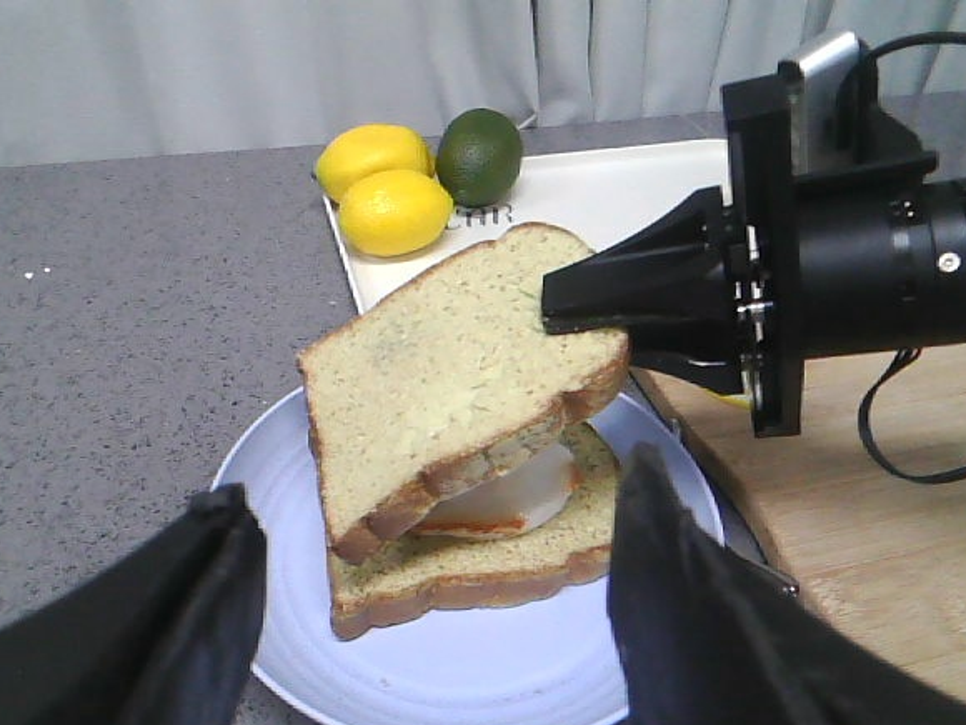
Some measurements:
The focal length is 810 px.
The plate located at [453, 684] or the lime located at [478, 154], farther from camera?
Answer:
The lime.
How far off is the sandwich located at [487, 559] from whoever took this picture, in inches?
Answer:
Roughly 13.6 in.
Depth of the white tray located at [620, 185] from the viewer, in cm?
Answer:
Roughly 67.2 cm.
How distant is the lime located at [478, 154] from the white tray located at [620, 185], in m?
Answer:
Roughly 0.138 m.
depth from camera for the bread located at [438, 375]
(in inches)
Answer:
Roughly 12.5 in.
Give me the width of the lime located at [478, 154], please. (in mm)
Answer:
Roughly 61 mm.
